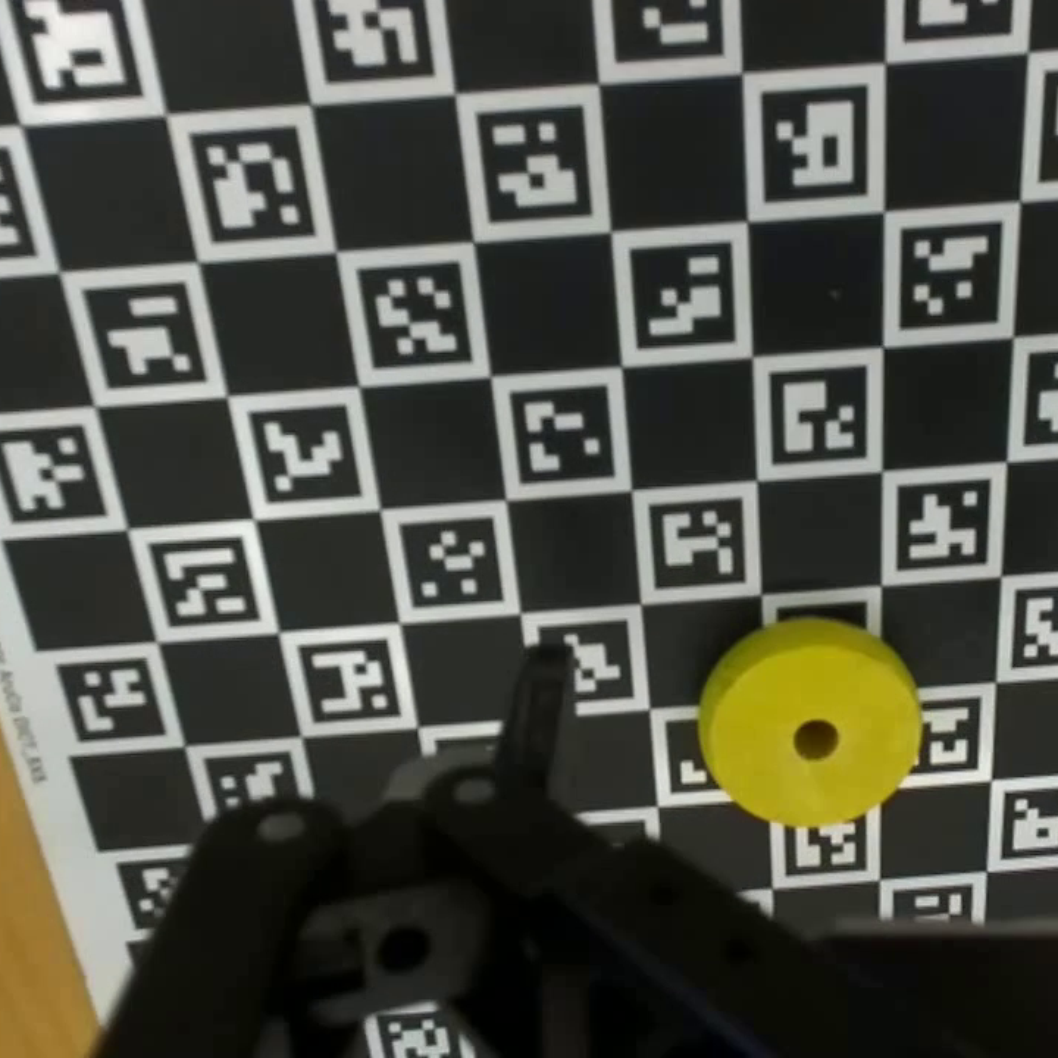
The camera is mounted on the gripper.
Operator: In image coordinates, must the round yellow block at (807,703) move up or down to reach the black-and-white checkerboard at (500,325)?
Robot: up
Operator: To reach the black-and-white checkerboard at (500,325), which way would the round yellow block at (807,703) need to slide across the image, right or left?
Robot: left
Operator: Would the gripper, opening to 80 millimeters, be too small for the round yellow block at (807,703)? (Y/N)
Robot: N
